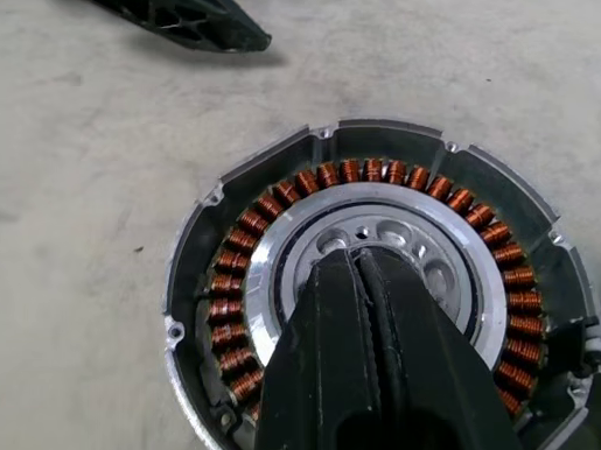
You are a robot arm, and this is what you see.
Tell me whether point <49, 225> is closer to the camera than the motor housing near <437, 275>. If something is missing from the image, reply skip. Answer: No.
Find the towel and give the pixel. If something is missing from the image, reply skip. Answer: skip
